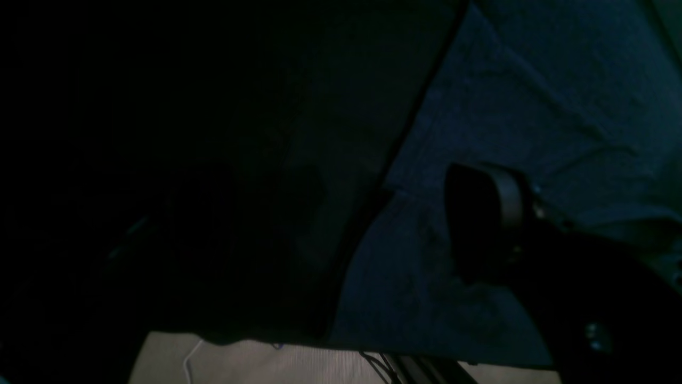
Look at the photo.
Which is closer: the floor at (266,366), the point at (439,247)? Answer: Weighing the floor at (266,366) against the point at (439,247) for camera distance, the nearer is the point at (439,247).
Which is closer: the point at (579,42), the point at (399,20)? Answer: Weighing the point at (579,42) against the point at (399,20) for camera distance, the nearer is the point at (399,20).
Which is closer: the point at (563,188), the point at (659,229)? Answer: Weighing the point at (563,188) against the point at (659,229) for camera distance, the nearer is the point at (563,188).
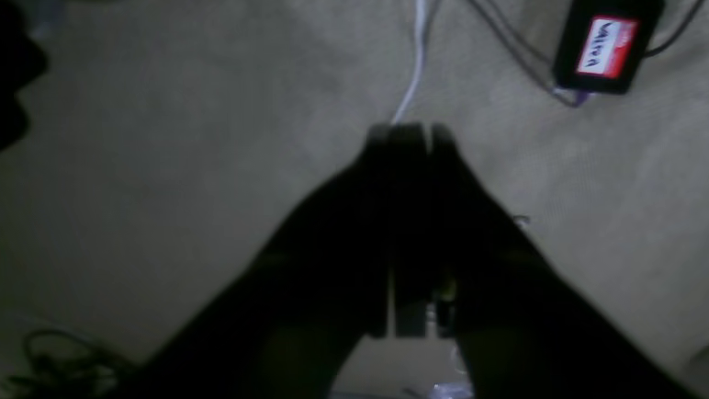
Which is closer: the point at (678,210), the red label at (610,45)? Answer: Weighing the point at (678,210) against the red label at (610,45) for camera distance, the nearer is the red label at (610,45).
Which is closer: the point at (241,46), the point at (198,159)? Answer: Weighing the point at (241,46) against the point at (198,159) for camera distance, the nearer is the point at (241,46).
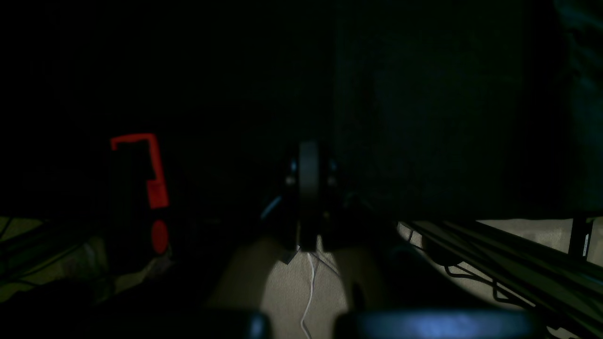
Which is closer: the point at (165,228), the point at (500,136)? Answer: Weighing the point at (165,228) against the point at (500,136) for camera distance, the nearer is the point at (165,228).
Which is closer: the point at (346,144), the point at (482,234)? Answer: Weighing the point at (346,144) against the point at (482,234) for camera distance, the nearer is the point at (346,144).
